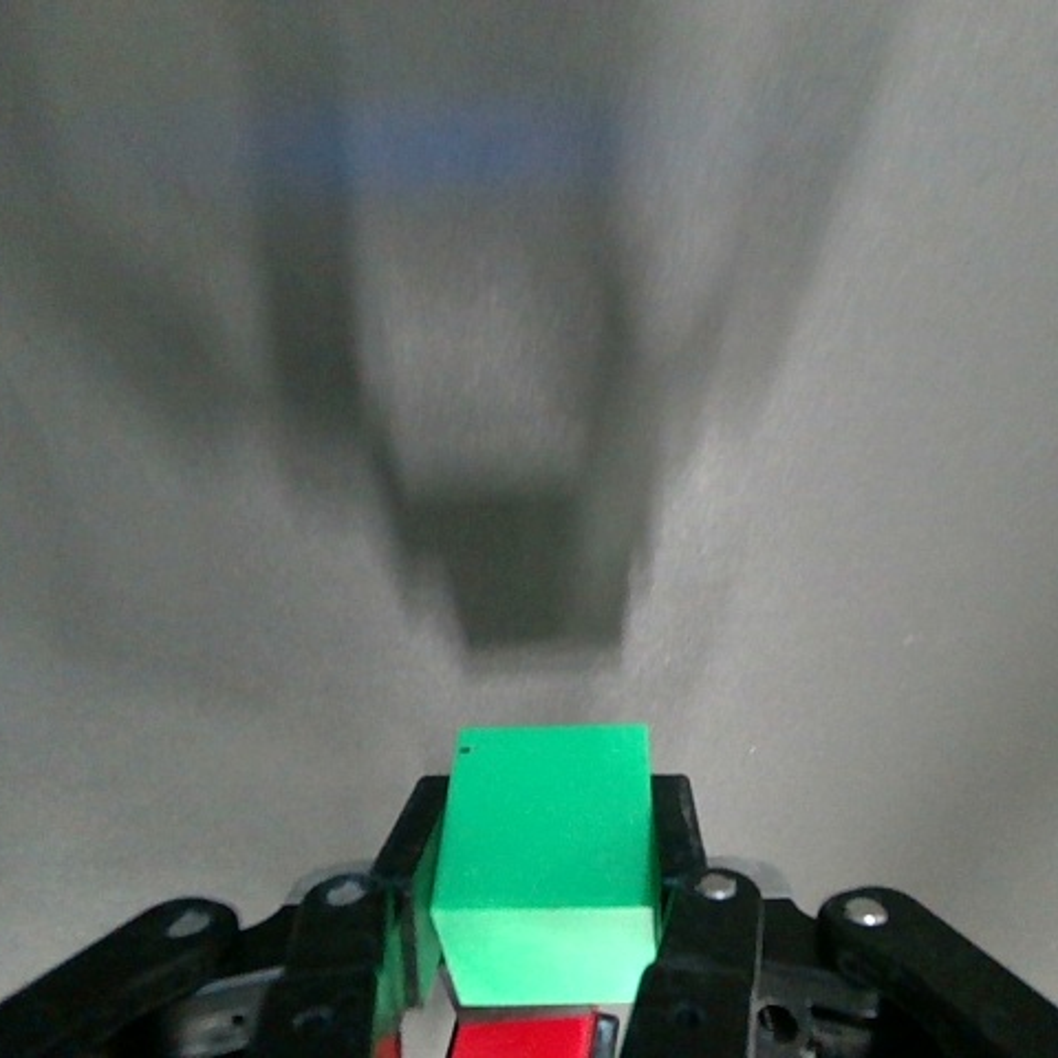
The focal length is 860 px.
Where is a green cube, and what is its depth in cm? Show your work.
Location: (545, 876)
Endpoints: (542, 729), (547, 1004)
Size in pixels = sqrt((547 - 542)**2 + (1004 - 729)**2) = 275 px
Real size ~ 4.5 cm
Depth = focal length * real size / size in pixels = 860 * 4.5 / 275 = 14.1 cm
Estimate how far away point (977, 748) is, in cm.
22.1
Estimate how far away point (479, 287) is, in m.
0.140
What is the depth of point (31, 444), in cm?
15.4
